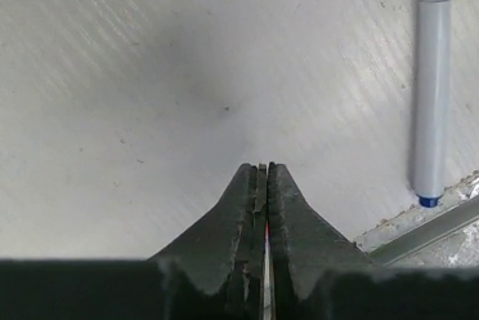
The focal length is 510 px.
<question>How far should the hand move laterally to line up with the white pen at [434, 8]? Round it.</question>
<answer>5 centimeters to the right</answer>
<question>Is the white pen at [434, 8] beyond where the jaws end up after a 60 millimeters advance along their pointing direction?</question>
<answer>No</answer>
